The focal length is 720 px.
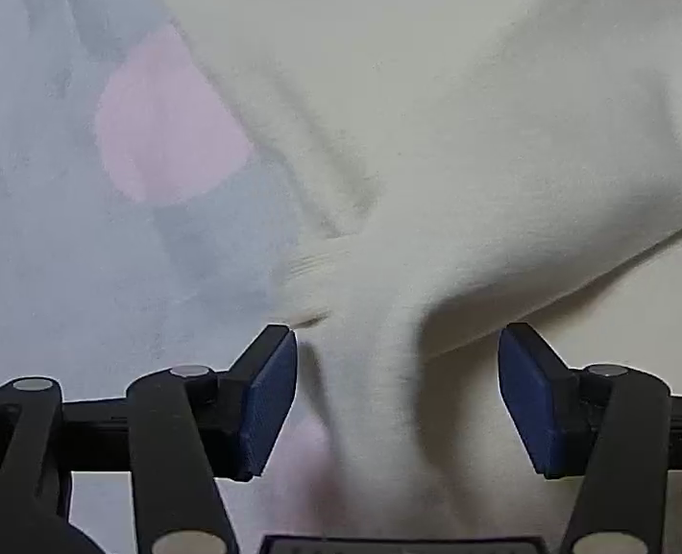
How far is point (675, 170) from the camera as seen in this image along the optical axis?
0.621 feet

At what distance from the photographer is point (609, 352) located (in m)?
0.192

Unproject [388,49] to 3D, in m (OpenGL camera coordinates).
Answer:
(0.016, 0.077, -0.235)

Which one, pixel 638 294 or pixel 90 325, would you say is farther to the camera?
pixel 90 325

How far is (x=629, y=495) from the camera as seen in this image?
73 millimetres

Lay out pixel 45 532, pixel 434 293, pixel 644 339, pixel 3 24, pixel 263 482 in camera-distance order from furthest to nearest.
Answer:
1. pixel 3 24
2. pixel 263 482
3. pixel 644 339
4. pixel 434 293
5. pixel 45 532

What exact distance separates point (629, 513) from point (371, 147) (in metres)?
0.172

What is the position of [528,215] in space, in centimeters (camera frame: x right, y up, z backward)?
(4.6, 1.5, -17.1)

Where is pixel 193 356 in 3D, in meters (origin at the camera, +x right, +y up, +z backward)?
(-0.048, -0.026, -0.230)

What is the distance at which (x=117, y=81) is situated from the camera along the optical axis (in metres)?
0.256

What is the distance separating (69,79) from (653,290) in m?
0.224

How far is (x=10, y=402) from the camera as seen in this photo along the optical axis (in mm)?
94

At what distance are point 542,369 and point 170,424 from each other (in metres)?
0.061

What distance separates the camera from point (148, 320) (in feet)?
0.771

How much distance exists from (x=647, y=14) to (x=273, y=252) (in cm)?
14.7

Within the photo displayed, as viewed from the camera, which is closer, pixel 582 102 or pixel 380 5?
pixel 582 102

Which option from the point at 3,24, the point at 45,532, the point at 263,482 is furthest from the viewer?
the point at 3,24

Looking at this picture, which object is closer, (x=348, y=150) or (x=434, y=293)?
(x=434, y=293)

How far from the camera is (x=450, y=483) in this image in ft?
0.614

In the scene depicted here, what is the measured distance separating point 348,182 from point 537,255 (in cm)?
7.5

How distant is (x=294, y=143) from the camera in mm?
235

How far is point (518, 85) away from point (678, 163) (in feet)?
0.175

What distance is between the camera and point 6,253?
0.822 ft
